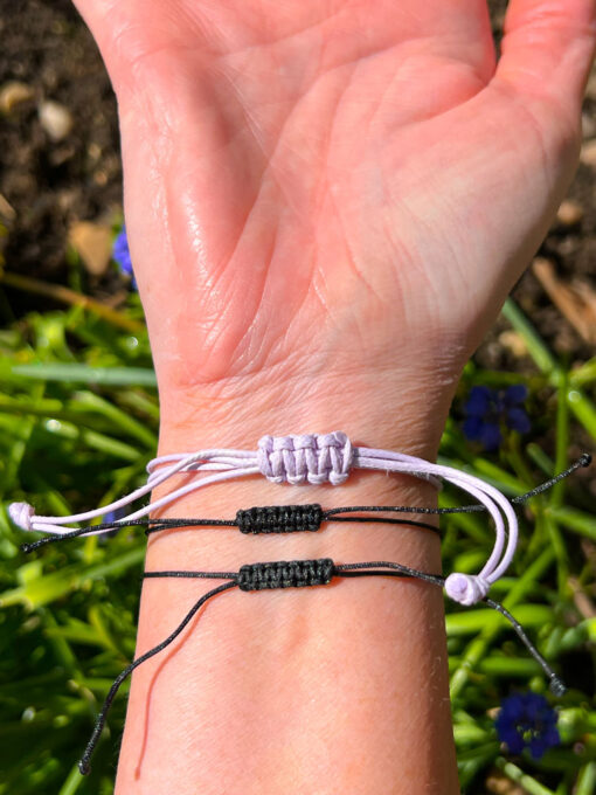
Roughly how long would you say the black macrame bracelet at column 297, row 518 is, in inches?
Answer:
My estimate is 4.4 in.
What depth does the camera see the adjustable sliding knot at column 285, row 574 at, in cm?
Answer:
That's 22.8 cm.
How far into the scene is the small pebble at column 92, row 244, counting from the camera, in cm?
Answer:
I'd say 39.4 cm.
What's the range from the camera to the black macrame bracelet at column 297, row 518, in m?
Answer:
Approximately 0.230 m.
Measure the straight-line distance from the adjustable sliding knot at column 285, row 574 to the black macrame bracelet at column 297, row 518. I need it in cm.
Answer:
About 1.1 cm, straight-line.
